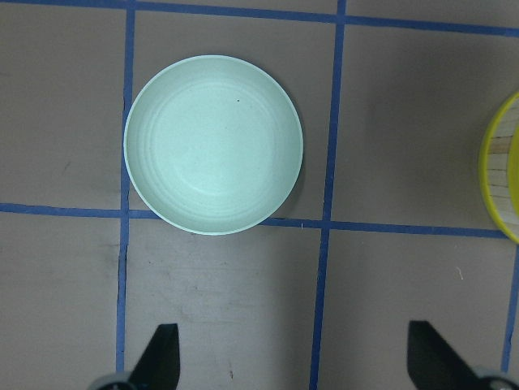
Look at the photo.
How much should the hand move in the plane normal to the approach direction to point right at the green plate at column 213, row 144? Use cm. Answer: It's 6.9 cm left and 8.9 cm up in the gripper's frame.
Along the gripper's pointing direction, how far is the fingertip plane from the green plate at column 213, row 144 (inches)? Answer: About 11.6 in.
